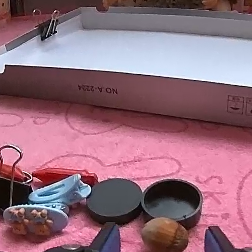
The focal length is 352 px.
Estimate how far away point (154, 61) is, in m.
0.382
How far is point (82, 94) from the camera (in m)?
0.297
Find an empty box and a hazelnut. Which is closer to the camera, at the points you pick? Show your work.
Empty box: pixel (129, 93), depth ≈ 28.1 cm
Hazelnut: pixel (165, 236), depth ≈ 16.4 cm
Compare the depths: 16.4 < 28.1
Closer: hazelnut
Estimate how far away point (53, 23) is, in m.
0.431
